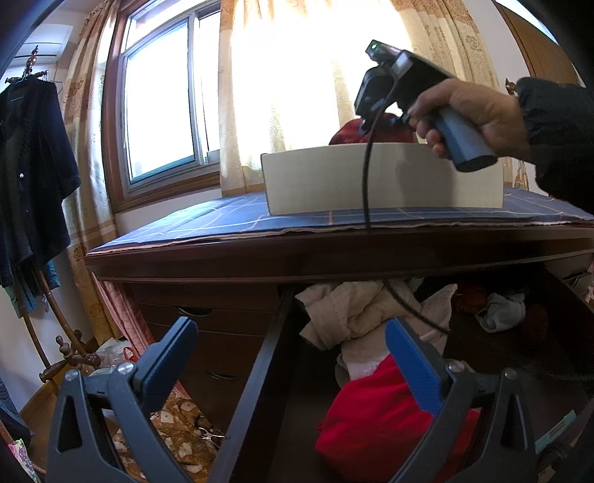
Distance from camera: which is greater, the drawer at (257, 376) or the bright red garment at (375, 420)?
drawer
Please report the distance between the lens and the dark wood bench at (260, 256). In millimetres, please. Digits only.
230
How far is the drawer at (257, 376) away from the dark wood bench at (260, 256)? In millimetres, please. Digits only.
120
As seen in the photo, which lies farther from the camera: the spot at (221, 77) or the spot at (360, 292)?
spot at (221, 77)
